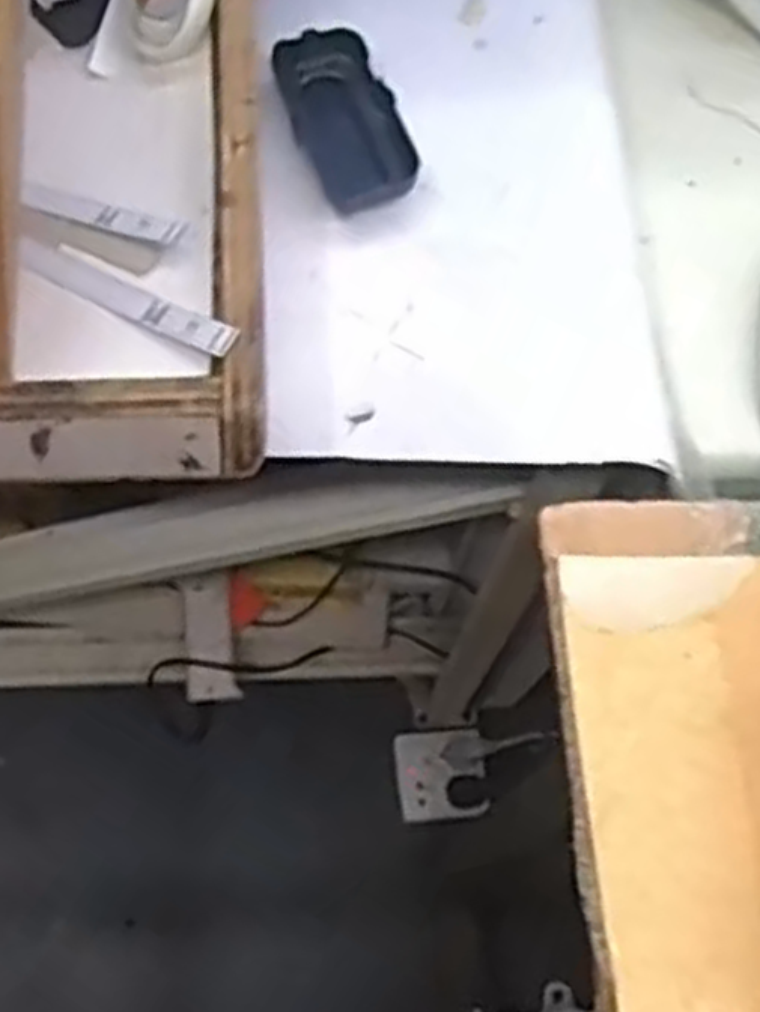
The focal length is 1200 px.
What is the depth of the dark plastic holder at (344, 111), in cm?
61.1
